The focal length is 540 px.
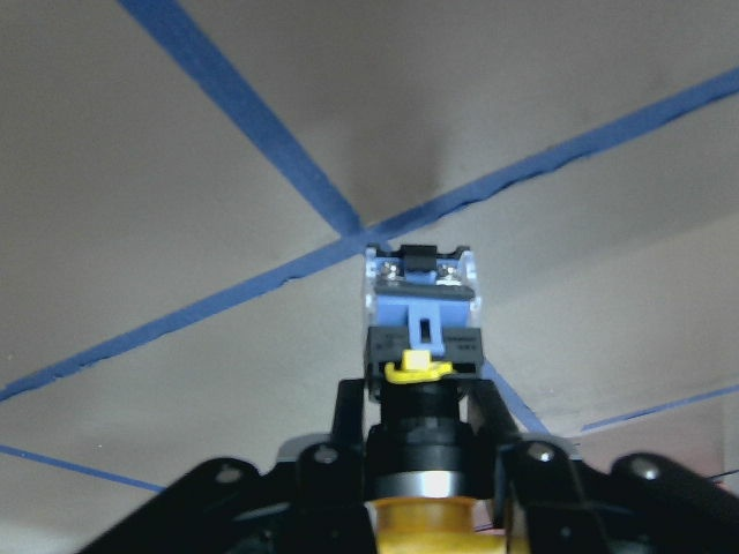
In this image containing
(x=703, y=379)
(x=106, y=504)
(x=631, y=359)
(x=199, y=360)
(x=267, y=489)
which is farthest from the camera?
(x=106, y=504)

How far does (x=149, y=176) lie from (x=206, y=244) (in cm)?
3.1

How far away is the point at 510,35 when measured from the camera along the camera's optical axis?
0.412 ft

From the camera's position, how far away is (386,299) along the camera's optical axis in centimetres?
13.9

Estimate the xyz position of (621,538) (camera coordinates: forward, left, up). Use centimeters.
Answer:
(9.9, -4.5, -4.9)

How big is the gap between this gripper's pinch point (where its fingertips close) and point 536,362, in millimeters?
122

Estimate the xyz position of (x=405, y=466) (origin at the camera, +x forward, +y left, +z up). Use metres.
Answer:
(0.126, -0.006, -0.045)

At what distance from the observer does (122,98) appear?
0.422 feet

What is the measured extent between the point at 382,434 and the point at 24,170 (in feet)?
0.381

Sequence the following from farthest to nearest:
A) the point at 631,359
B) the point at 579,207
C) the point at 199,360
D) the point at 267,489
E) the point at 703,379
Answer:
1. the point at 703,379
2. the point at 631,359
3. the point at 199,360
4. the point at 579,207
5. the point at 267,489

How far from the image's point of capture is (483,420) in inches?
5.13

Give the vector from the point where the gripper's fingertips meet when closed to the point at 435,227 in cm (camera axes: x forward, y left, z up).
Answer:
(1.8, -0.7, 5.4)

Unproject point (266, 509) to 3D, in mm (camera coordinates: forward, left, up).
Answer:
(103, 21, -45)

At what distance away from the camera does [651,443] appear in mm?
385

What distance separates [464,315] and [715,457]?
40.6cm

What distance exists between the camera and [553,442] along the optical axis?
0.114 meters

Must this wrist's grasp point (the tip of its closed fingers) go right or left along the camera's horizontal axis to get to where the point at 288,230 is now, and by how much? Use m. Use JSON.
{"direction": "left", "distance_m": 0.040}

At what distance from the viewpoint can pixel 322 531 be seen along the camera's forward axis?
81 mm

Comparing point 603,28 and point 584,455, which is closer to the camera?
point 603,28

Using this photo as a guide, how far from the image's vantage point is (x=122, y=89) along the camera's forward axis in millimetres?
127

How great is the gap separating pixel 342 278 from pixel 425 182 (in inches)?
2.02

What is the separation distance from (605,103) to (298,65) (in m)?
0.081

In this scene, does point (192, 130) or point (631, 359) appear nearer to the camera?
point (192, 130)

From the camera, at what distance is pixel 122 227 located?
163 mm

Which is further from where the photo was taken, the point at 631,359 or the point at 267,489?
the point at 631,359

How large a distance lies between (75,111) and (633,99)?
0.142 metres

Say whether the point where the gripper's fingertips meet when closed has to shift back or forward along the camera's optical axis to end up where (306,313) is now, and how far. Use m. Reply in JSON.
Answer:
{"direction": "forward", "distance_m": 0.050}
